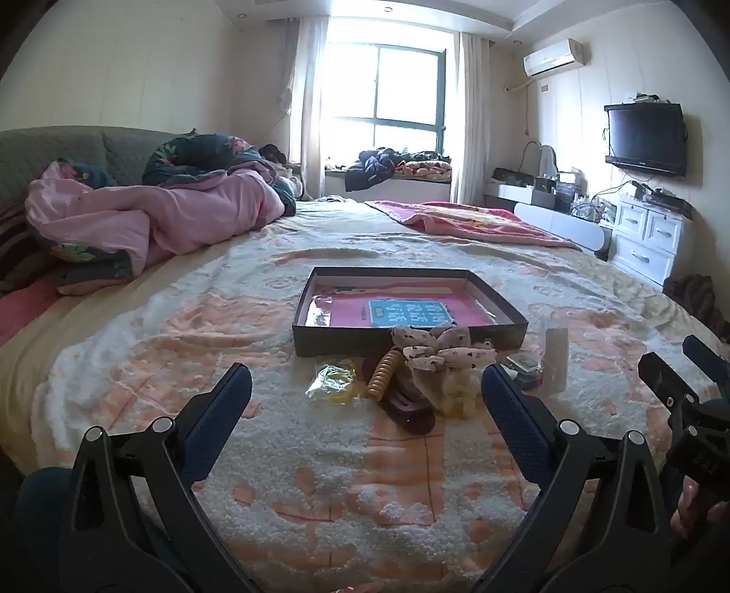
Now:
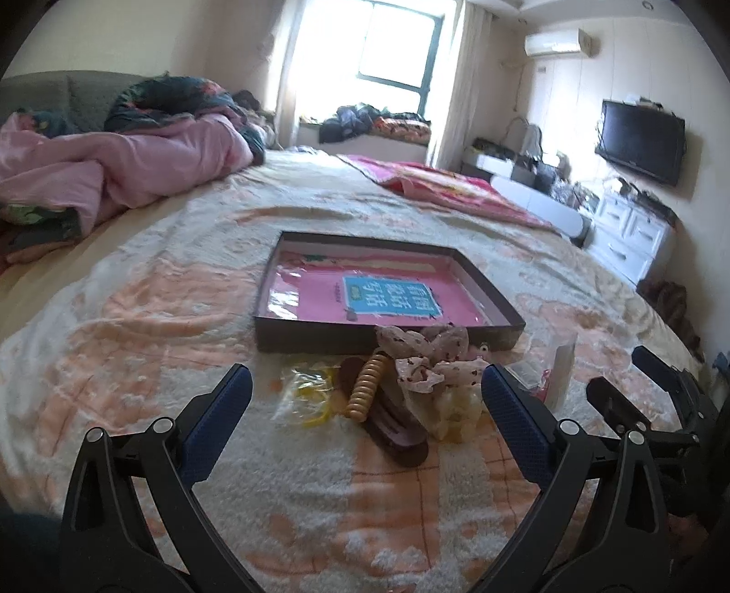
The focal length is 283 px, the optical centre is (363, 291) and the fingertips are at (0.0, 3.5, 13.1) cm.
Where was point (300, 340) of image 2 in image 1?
[331, 346]
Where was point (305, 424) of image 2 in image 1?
[331, 400]
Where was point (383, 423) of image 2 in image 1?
[396, 401]
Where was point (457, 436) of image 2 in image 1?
[462, 411]
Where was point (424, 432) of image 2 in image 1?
[432, 407]
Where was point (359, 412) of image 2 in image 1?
[376, 391]
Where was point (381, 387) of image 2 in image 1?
[396, 376]
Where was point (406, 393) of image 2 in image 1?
[412, 372]
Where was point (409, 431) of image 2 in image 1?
[417, 404]
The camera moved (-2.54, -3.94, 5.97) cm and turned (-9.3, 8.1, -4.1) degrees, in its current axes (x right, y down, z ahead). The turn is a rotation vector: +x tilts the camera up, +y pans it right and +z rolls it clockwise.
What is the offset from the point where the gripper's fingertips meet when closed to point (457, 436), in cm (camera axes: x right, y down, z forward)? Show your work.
Match in image 1: (462, 411)
Lens distortion: too large to triangulate
Depth ≈ 19.0 cm
Right of the camera ≈ 7.3 cm
Down from the camera ≈ 11.3 cm
Offset = (right, down, depth) − fingertips = (7.3, 11.3, 19.0) − (0.0, 3.5, 13.1) = (7.3, 7.8, 5.9) cm
Between the fingers? no
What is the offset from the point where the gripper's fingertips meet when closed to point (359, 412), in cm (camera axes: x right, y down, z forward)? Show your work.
Match in image 1: (376, 391)
Lens distortion: small
Corrected for the turn = (376, 391) rotated by (9.3, -8.1, 4.1) degrees = (331, 341)
Parallax in y = 341 − 412 = -71 px
Pixels from centre = 341 − 291 = 50 px
Depth = (focal length × move down − pixels from centre × move ahead) / parallax = (283 × (-3.94) − 50 × 5.97) / (-71) = (-1115.02 − 298.5) / (-71) = -1413.52 / (-71) = 19.9 cm
Right of the camera ≈ -0.4 cm
Down from the camera ≈ 9.2 cm
Offset = (right, down, depth) − fingertips = (-0.4, 9.2, 19.9) − (0.0, 3.5, 13.1) = (-0.4, 5.7, 6.8) cm
Between the fingers? no
